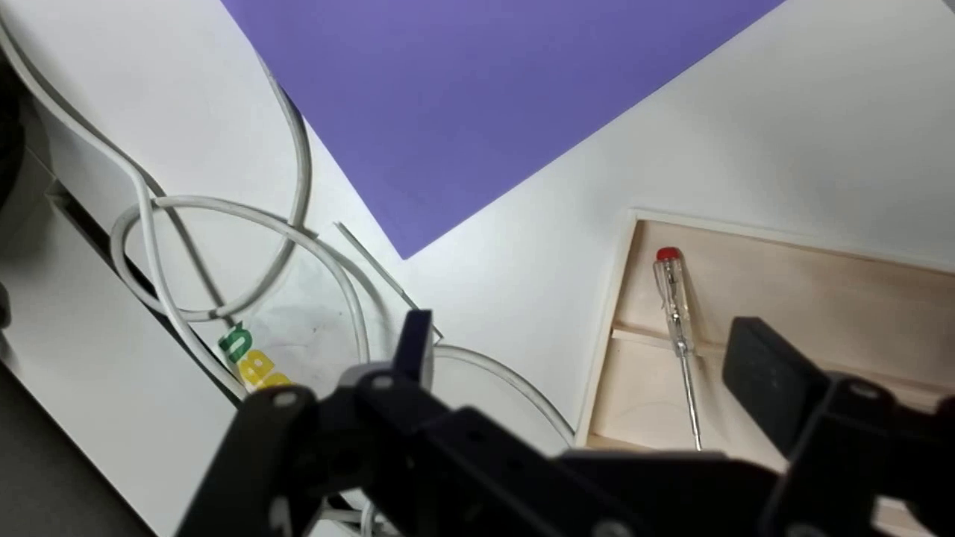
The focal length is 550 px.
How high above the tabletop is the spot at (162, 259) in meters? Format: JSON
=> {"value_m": 0.000}
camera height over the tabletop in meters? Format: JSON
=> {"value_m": 0.415}
